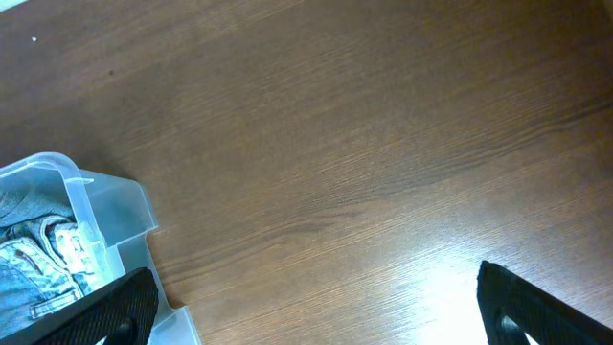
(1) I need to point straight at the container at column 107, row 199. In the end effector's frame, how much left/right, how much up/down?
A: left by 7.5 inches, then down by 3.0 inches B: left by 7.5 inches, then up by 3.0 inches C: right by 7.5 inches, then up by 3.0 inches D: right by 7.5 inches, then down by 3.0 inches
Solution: A
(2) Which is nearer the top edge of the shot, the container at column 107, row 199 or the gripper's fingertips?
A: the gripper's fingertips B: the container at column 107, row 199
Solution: B
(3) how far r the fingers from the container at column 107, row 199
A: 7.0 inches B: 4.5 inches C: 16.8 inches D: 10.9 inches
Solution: D
